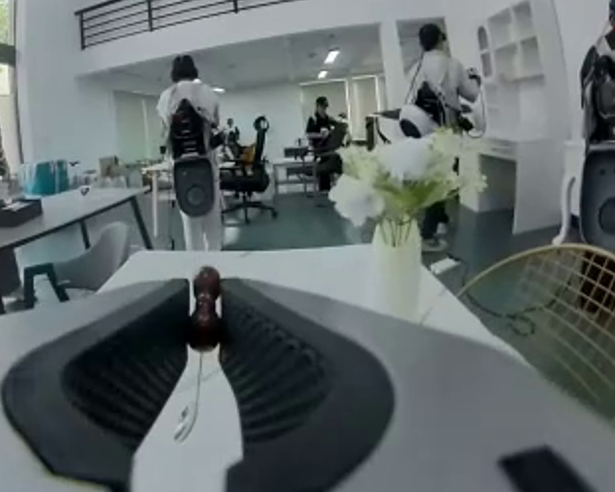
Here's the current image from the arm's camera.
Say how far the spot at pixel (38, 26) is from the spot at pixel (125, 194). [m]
4.020

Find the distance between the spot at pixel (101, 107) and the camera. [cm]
432.2

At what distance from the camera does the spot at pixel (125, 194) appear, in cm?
155.2

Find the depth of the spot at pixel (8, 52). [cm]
213.8

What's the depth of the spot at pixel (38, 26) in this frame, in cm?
234.9

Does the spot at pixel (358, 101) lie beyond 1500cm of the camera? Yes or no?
No.

